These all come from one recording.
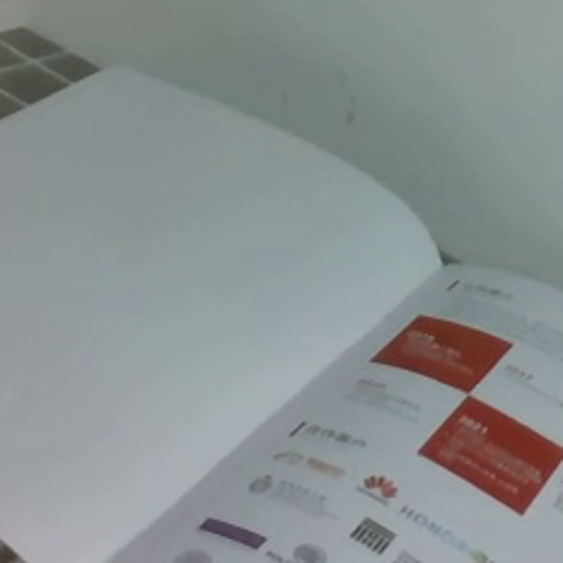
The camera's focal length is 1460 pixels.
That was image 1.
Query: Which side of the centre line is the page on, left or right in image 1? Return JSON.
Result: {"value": "right"}
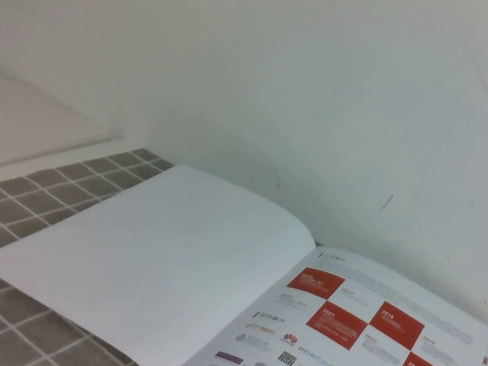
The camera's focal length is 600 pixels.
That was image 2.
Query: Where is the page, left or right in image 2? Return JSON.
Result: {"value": "right"}
